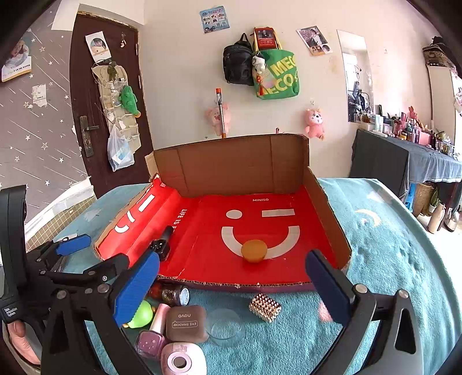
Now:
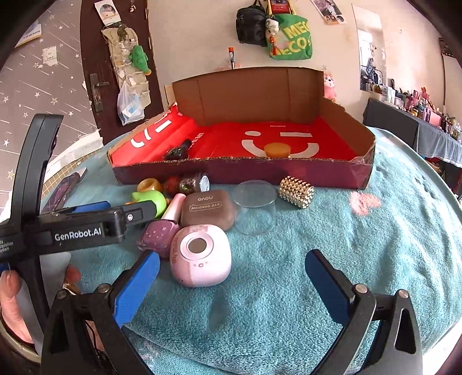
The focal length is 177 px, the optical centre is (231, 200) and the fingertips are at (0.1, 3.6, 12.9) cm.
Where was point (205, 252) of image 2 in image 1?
[186, 368]
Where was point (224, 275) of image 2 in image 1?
out of view
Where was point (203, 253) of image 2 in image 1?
[184, 368]
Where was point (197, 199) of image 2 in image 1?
[178, 315]
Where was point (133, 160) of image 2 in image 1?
[119, 249]
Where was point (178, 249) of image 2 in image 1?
[166, 363]
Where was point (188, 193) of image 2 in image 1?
[170, 303]
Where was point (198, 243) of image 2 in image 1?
[180, 360]
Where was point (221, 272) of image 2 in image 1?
out of view
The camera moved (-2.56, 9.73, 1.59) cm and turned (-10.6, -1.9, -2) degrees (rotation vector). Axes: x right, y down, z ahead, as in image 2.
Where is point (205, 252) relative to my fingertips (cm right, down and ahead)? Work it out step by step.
In image 1: (186, 368)
Lens distortion: too large to triangulate
Depth ≈ 11.7 cm
Right of the camera ≈ -1.8 cm
Down from the camera ≈ 3.6 cm
Offset = (right, down, depth) - fingertips = (-1.8, 3.6, 11.7) - (0.1, 3.6, 12.9) = (-1.9, 0.0, -1.2) cm
Would closing now pinch that exact spot? yes
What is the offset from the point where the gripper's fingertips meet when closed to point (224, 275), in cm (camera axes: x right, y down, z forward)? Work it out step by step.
In image 1: out of view, so can't triangulate
Depth ≈ 11.4 cm
Right of the camera ≈ -0.5 cm
Down from the camera ≈ 5.2 cm
Offset = (right, down, depth) - fingertips = (-0.5, 5.2, 11.4) - (0.1, 3.6, 12.9) = (-0.6, 1.6, -1.5) cm
Would closing now pinch that exact spot? maybe
